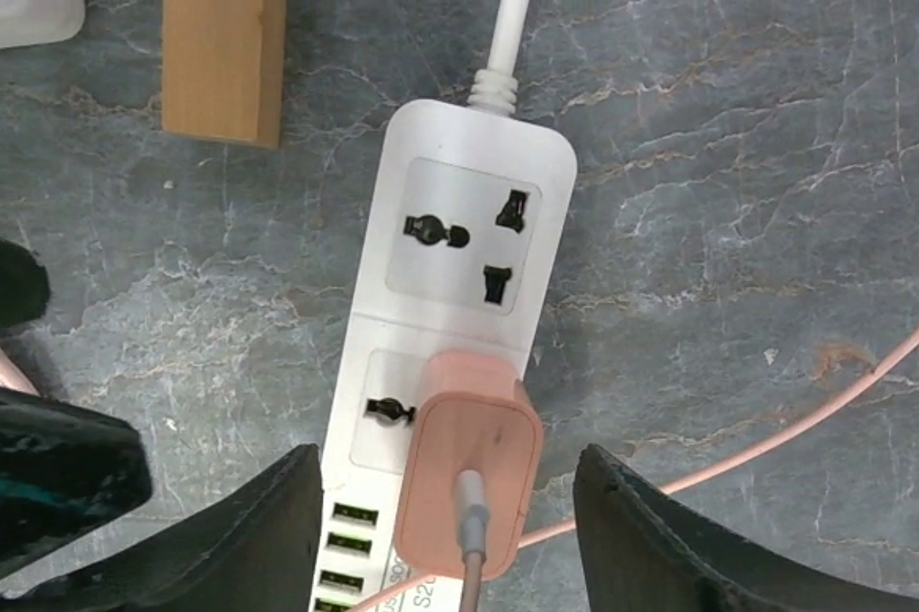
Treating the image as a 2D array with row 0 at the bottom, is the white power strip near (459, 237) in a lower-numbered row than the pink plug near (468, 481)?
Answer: no
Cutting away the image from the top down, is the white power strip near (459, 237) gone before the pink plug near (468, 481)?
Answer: yes
